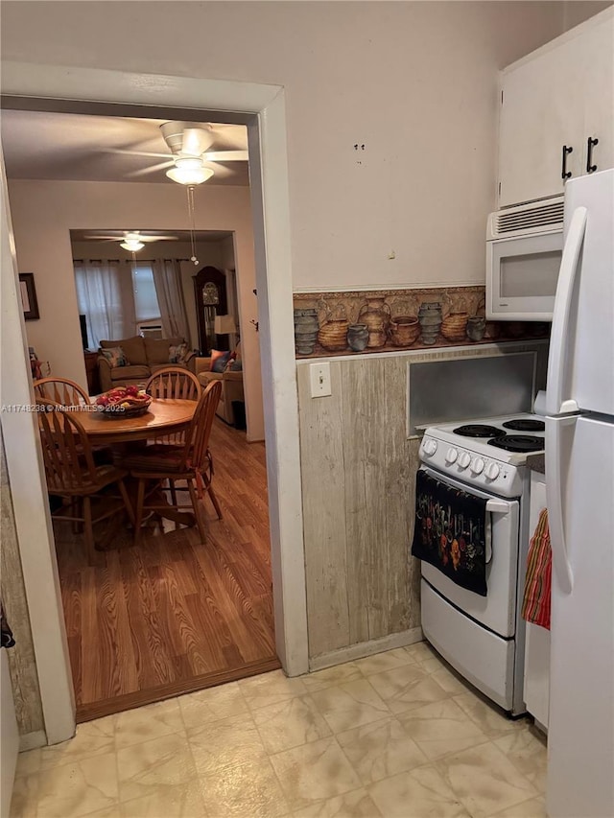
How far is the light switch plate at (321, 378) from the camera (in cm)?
201.4
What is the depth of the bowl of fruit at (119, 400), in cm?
356.8
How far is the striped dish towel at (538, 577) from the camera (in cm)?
162.3
